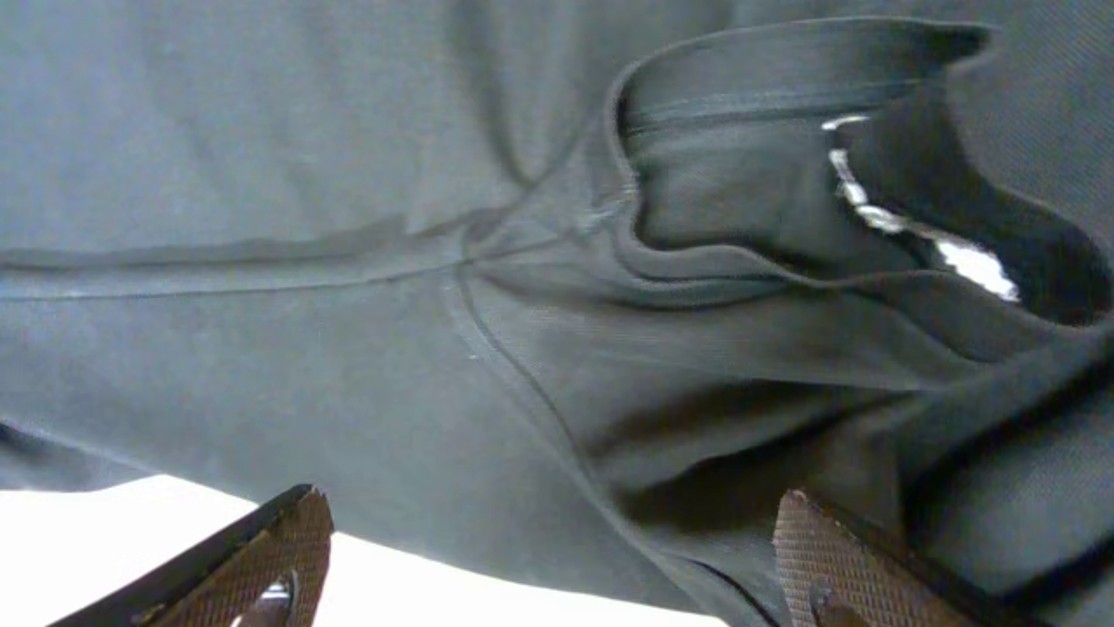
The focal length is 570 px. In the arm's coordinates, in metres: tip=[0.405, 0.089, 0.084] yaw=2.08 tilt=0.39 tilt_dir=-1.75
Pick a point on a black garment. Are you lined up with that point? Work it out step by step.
Black garment: at (442, 293)
Where the gripper would land: (639, 373)
Offset right in the picture: about -0.072 m
Offset up in the picture: about 0.021 m
Picture right, in the arm's axes = (cos(yaw), sin(yaw)) = (cos(2.08), sin(2.08)) = (-0.487, 0.873)
Picture up, in the arm's axes = (-sin(yaw), cos(yaw)) = (-0.873, -0.487)
Move = offset right * picture right + offset up * picture up = -0.072 * (-0.487, 0.873) + 0.021 * (-0.873, -0.487) = (0.017, -0.073) m
Target = tip + move = (0.405, 0.089) + (0.017, -0.073) = (0.422, 0.016) m
Distance to move = sqrt(0.017^2 + (-0.073)^2) = 0.075 m
Lined up (within 0.02 m)? 0.075 >= 0.02, so no
